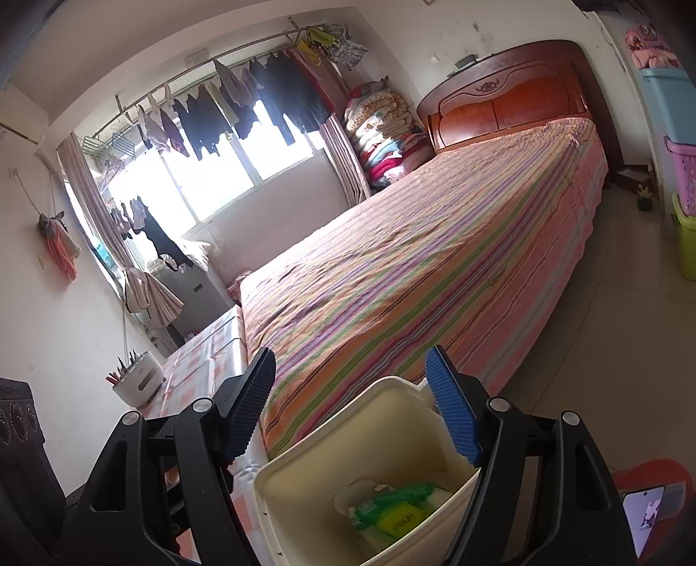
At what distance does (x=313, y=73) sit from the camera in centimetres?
199.9

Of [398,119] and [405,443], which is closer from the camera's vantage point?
[405,443]

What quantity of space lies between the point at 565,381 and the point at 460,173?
3.123 feet

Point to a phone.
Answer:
[644,516]

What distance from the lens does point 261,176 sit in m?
2.630

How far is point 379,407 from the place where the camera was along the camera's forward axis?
0.909 ft

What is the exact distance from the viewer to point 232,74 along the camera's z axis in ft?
5.159

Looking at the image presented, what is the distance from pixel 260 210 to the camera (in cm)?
263.2

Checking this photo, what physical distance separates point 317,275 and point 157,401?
0.651 meters

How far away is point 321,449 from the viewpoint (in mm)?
256

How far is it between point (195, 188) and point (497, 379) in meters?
2.939

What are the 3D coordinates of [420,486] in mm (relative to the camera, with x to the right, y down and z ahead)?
(88, 247, 252)

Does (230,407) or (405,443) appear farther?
(405,443)

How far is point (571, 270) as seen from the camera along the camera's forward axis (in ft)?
2.094

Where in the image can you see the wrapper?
[396, 516]

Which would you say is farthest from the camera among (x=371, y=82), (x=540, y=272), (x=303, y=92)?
(x=371, y=82)

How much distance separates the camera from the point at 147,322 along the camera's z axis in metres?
1.561

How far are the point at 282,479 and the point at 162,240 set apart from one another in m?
2.008

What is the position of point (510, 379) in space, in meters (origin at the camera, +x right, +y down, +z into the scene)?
(0.433, 0.252, 0.592)
